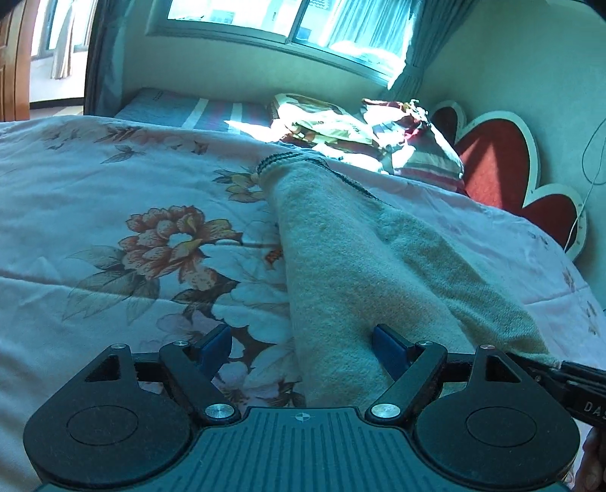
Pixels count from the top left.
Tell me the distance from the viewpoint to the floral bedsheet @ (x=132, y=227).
0.205 m
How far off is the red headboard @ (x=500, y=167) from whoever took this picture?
1.232 m
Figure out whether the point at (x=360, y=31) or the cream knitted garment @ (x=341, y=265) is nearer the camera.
the cream knitted garment @ (x=341, y=265)
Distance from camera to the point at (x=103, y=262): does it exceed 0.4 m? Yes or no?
no
